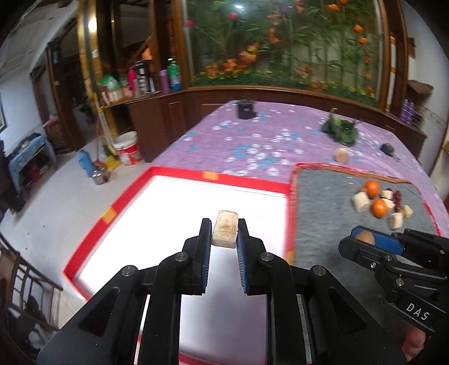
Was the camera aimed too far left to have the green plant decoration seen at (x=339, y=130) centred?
yes
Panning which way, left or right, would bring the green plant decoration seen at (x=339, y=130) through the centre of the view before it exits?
right
